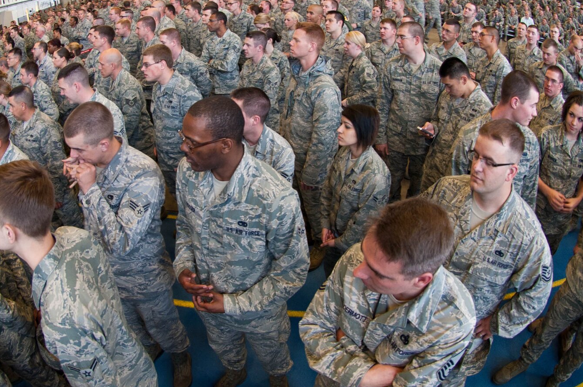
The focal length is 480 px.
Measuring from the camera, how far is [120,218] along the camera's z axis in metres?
2.71

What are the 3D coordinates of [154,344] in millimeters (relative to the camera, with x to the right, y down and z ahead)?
(-1047, 1144, 3658)

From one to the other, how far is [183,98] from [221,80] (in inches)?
83.9

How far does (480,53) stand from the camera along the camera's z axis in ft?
22.6

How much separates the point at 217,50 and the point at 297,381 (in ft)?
14.6

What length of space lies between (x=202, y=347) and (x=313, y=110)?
215 centimetres

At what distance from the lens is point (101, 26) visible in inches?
229

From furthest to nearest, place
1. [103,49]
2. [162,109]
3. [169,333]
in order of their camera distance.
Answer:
[103,49] > [162,109] > [169,333]

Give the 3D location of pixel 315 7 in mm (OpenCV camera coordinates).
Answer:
(369, -2976, 7596)

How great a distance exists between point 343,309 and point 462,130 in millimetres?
2008

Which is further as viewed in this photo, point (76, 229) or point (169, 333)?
point (169, 333)

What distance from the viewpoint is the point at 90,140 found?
2.63 metres

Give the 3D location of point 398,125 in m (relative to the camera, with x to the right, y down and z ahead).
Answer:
(1.09, -0.71, 5.09)

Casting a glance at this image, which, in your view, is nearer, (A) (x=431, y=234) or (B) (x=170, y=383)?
(A) (x=431, y=234)

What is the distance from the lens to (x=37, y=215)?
1988 millimetres

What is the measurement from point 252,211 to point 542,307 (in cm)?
156

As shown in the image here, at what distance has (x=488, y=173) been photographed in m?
2.54

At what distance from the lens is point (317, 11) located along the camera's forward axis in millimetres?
7619

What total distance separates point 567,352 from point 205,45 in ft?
17.4

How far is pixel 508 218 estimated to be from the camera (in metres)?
2.60

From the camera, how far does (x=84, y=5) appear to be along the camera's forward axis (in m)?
14.9

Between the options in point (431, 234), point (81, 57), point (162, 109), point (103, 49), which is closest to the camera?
point (431, 234)

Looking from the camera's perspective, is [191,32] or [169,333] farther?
[191,32]
